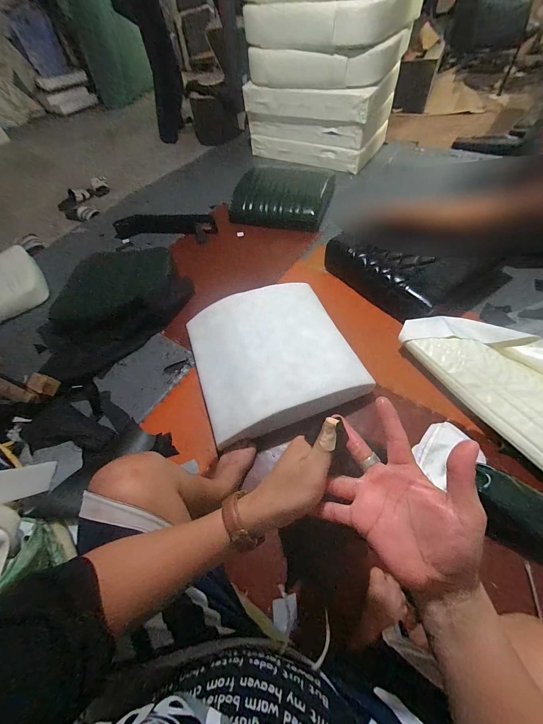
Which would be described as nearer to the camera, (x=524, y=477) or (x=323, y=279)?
(x=524, y=477)

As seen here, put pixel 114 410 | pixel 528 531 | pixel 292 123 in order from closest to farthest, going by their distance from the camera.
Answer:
pixel 528 531 < pixel 114 410 < pixel 292 123

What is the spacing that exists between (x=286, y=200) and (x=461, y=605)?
5.367 ft

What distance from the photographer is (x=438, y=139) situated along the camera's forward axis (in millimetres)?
2035

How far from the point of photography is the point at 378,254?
1.105 metres

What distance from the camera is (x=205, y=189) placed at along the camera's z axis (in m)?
1.971

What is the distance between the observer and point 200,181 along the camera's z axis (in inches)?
76.03

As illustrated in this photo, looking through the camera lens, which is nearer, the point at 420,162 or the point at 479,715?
the point at 479,715

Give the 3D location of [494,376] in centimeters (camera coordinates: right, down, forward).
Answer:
(65.1, 4.2, 80.1)

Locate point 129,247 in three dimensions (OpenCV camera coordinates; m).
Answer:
(-0.795, -0.645, 1.545)

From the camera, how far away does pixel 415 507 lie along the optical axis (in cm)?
26.2

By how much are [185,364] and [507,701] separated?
3.299ft

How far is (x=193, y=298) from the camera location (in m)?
1.172

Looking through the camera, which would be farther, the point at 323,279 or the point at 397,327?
the point at 323,279

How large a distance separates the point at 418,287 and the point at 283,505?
1.008 meters

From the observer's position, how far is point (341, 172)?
1772 millimetres

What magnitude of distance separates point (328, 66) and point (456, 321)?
159.7 centimetres

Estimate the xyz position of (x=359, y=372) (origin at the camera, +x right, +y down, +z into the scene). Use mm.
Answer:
(275, 34, 856)

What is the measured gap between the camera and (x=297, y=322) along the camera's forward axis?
0.965m

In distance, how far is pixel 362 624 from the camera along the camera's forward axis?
59.2 centimetres

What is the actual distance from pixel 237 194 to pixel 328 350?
3.938 feet

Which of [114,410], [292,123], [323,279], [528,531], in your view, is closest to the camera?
[528,531]

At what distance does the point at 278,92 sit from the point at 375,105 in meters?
0.598
